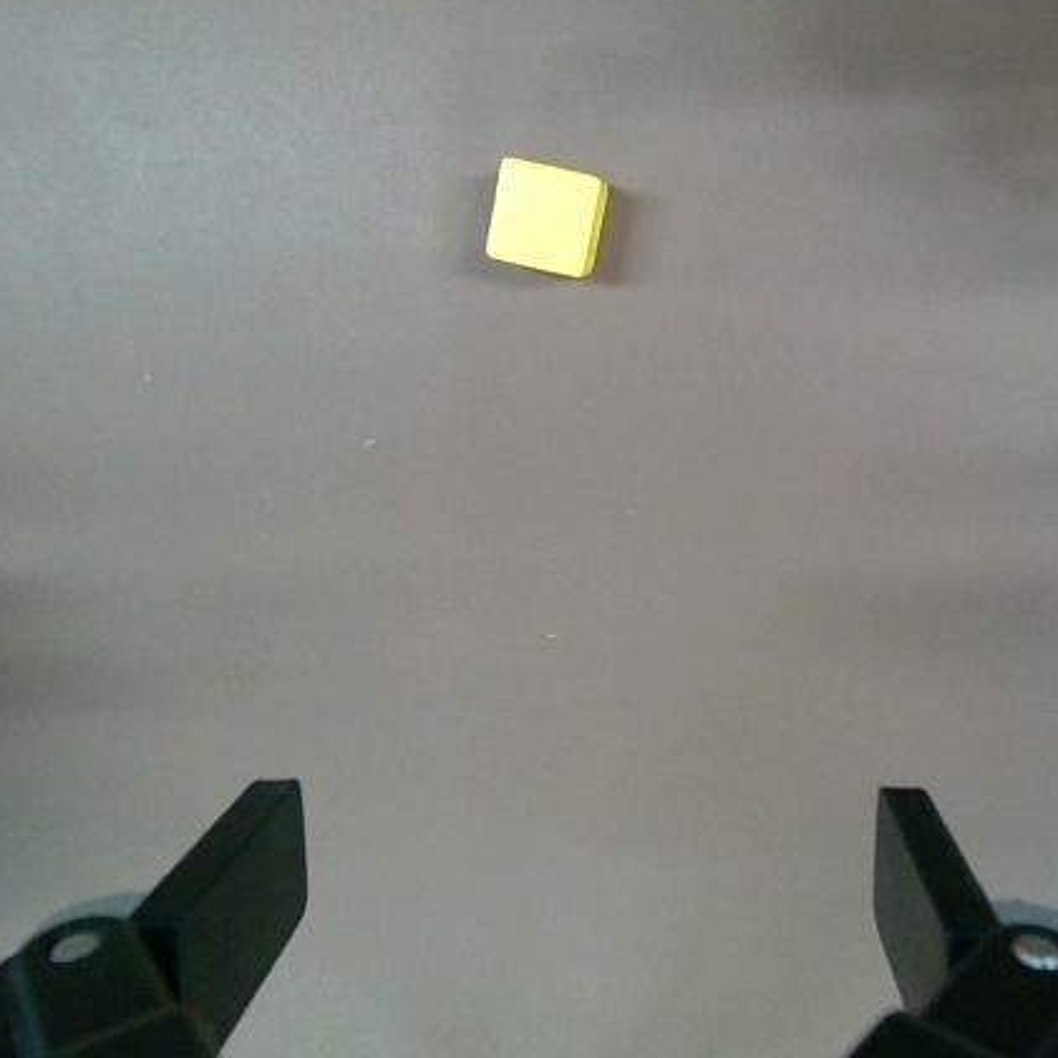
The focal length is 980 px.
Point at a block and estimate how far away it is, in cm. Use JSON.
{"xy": [547, 217], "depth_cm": 48.0}
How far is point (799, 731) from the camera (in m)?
0.586
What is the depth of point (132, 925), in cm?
11.1
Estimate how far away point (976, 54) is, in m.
0.503
